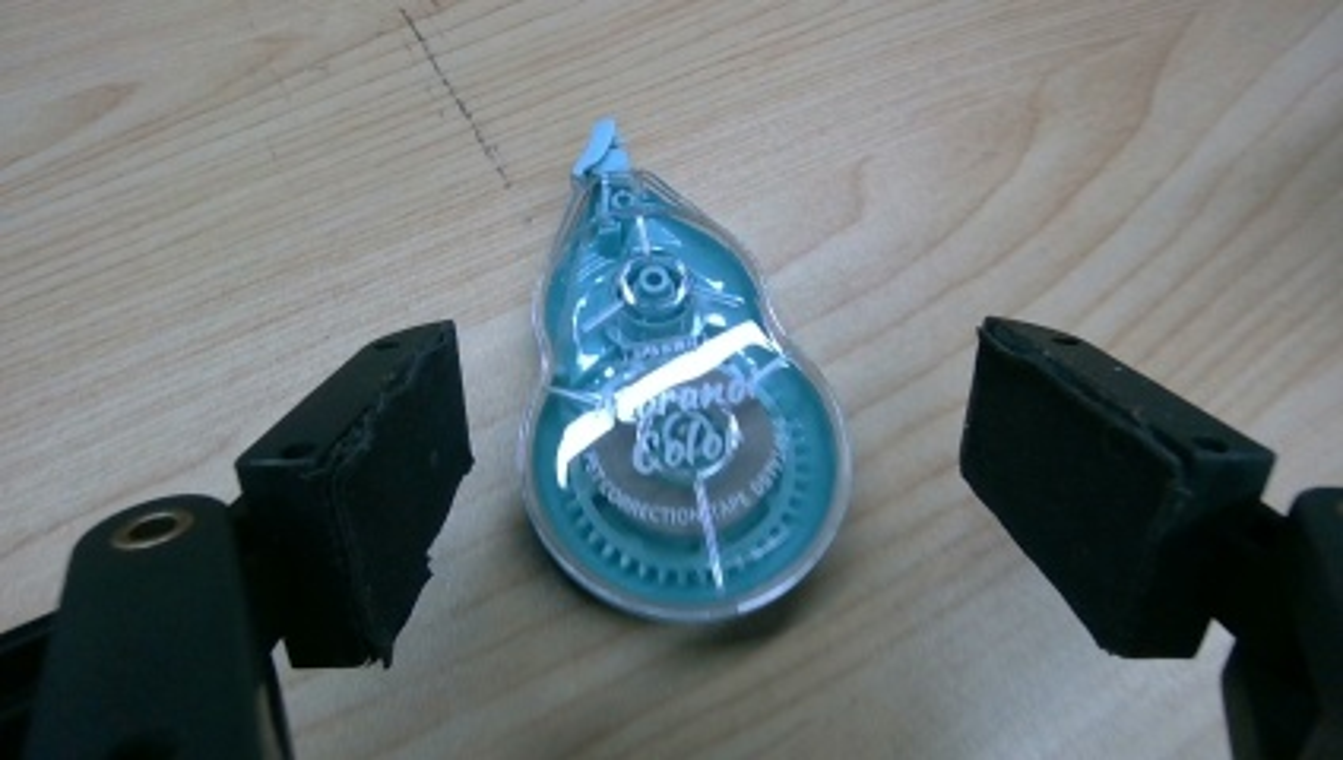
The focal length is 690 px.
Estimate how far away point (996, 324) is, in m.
0.094
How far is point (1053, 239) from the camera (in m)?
0.146
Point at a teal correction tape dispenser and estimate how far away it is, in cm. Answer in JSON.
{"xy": [688, 444], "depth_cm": 10.4}
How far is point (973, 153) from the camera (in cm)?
15.6
